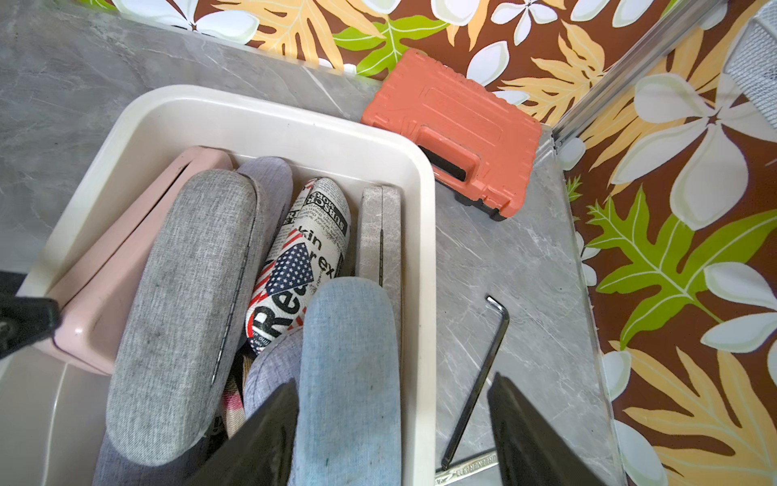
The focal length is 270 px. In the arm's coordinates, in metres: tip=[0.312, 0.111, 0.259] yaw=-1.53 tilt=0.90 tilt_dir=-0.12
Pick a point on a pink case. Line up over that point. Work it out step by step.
Pink case: at (95, 290)
Spot straight below the gripper: (369, 390)
Error right in the image ≈ -0.145 m
Error up in the image ≈ 0.042 m
Image right, in the arm's axes = (cos(yaw), sin(yaw)) = (cos(-1.53), sin(-1.53)) = (0.041, -0.999)
Image up, in the arm's axes = (-sin(yaw), cos(yaw)) = (0.999, 0.041)
Move = error right · image right + error up · image up = -0.145 · (0.041, -0.999) + 0.042 · (0.999, 0.041) = (0.036, 0.147) m
Target = tip + move = (0.312, 0.111) + (0.036, 0.147) = (0.348, 0.258) m
Distance to move = √(0.036² + 0.147²) = 0.151 m
Already lined up (within 0.02 m)? 0.151 ≥ 0.02, so no
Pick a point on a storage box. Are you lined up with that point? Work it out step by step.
Storage box: at (179, 117)
Spot straight below the gripper: (369, 390)
Error right in the image ≈ -0.148 m
Error up in the image ≈ 0.170 m
Image right, in the arm's axes = (cos(yaw), sin(yaw)) = (cos(-1.53), sin(-1.53)) = (0.041, -0.999)
Image up, in the arm's axes = (-sin(yaw), cos(yaw)) = (0.999, 0.041)
Move = error right · image right + error up · image up = -0.148 · (0.041, -0.999) + 0.170 · (0.999, 0.041) = (0.164, 0.155) m
Target = tip + move = (0.312, 0.111) + (0.164, 0.155) = (0.476, 0.266) m
Distance to move = √(0.164² + 0.155²) = 0.226 m
Lined up (within 0.02 m)? 0.226 ≥ 0.02, so no
